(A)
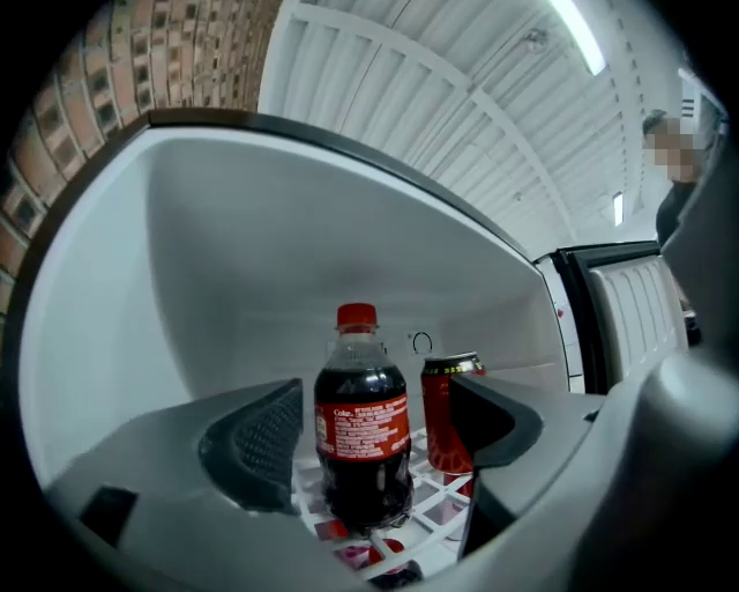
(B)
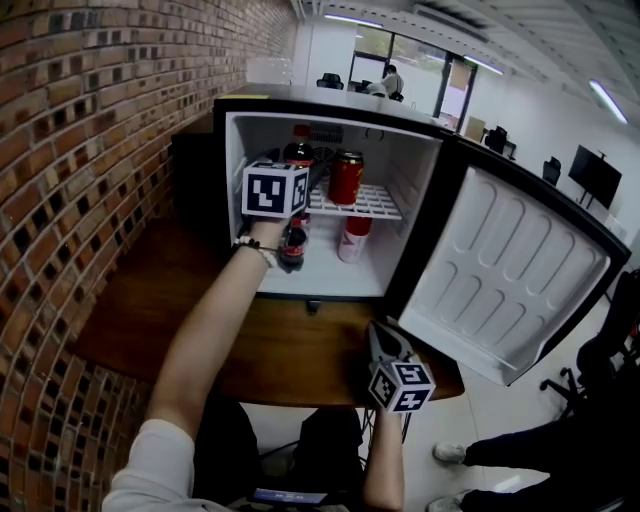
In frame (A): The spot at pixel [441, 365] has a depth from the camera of 14 centimetres.
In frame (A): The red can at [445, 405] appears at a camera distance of 13 centimetres.
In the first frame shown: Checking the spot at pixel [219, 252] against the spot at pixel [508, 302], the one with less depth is the spot at pixel [219, 252].
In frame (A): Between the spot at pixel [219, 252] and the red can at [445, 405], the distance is 20 centimetres.
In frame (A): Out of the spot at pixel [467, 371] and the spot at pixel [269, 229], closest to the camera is the spot at pixel [269, 229].
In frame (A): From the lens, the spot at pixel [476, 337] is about 26 centimetres away.
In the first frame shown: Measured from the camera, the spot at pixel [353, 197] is 7 centimetres away.
